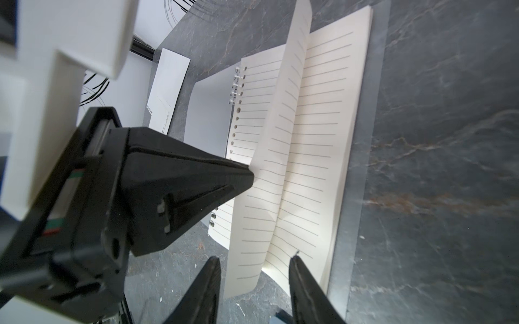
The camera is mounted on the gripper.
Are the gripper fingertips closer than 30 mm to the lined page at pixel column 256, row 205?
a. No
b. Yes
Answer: a. No
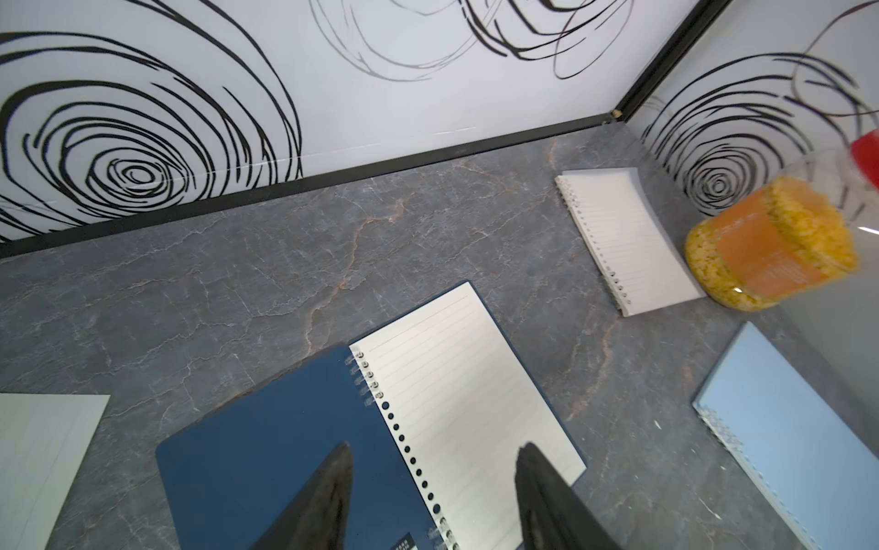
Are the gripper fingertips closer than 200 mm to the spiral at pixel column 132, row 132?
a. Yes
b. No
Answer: b. No
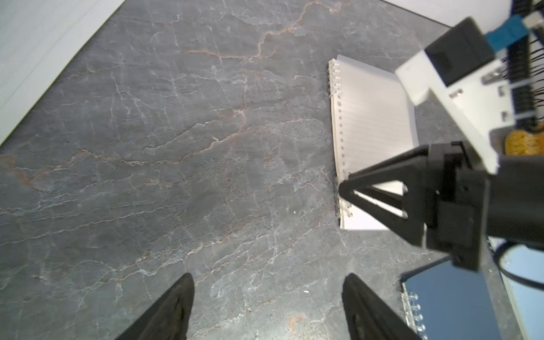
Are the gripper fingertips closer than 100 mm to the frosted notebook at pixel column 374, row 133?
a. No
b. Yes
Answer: a. No
